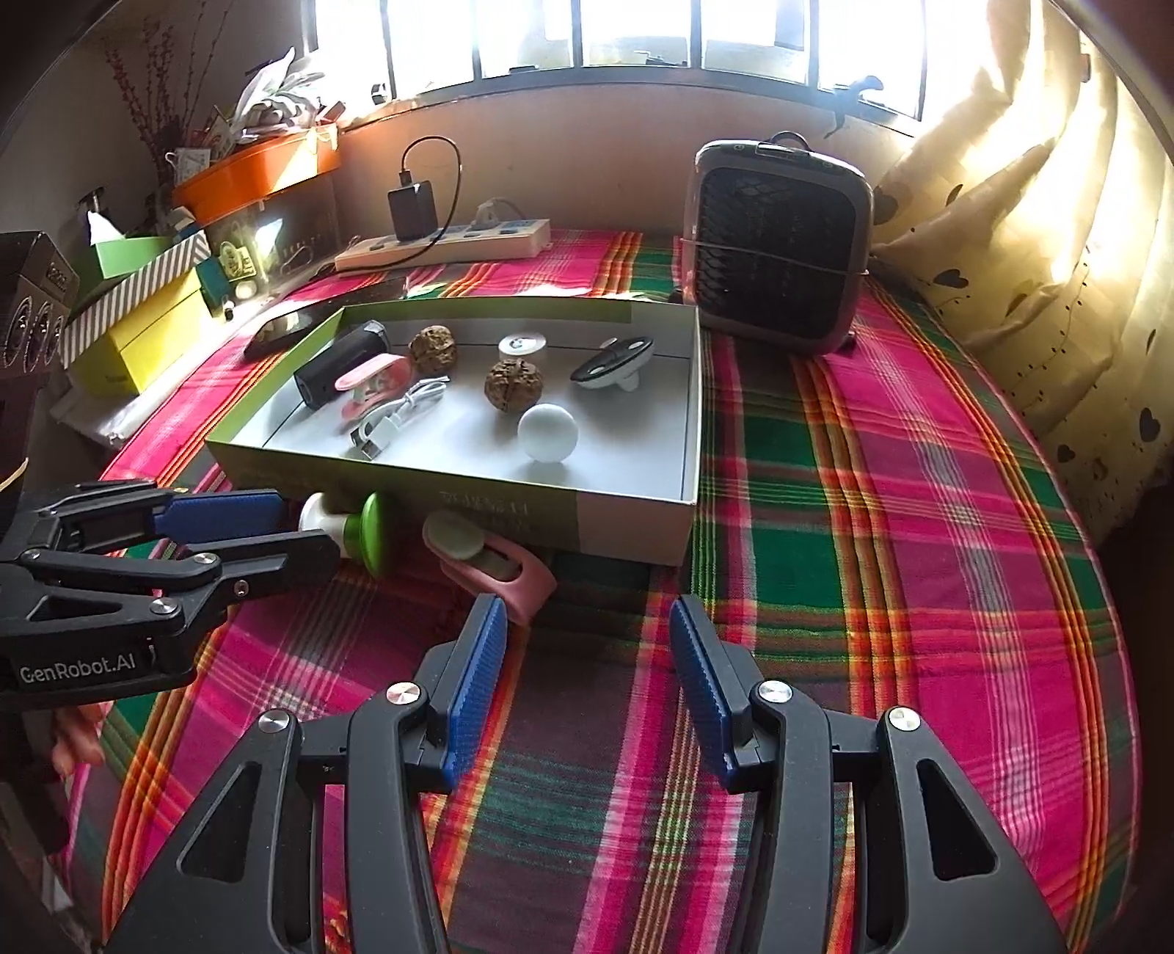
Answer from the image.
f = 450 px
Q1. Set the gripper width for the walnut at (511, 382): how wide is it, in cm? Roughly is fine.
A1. 3

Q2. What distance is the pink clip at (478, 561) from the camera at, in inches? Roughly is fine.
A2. 6

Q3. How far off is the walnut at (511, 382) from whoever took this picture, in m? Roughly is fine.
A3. 0.21

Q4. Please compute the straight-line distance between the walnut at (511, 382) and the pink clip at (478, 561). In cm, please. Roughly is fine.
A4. 10

